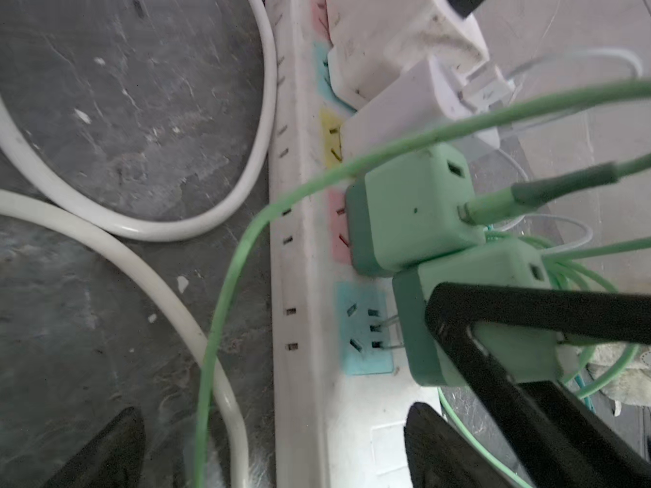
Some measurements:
What's the distance to the point at (x=412, y=171) from the camera position? (in inches) Roughly is fine. Use a full sentence.

The point at (x=412, y=171) is at a depth of 5 inches.

What is the distance between the camera and the point at (x=95, y=153)? (in inches) Roughly is fine. Use a full sentence.

In this image, the depth of the point at (x=95, y=153) is roughly 4 inches.

Which has the larger distance to the camera, the point at (x=272, y=67) or the point at (x=404, y=480)? Use a full sentence.

Between the point at (x=272, y=67) and the point at (x=404, y=480), the greater distance from the camera belongs to the point at (x=272, y=67).

How much distance separates the camera from the plug near (x=516, y=354)? (in inches) Roughly is fine. Use a full sentence.

The plug near (x=516, y=354) appears at a camera distance of 4 inches.

How far off is the white power strip near (x=315, y=421) from whoever took this picture? (in inches) Roughly is fine. Use a full sentence.

The white power strip near (x=315, y=421) appears at a camera distance of 5 inches.

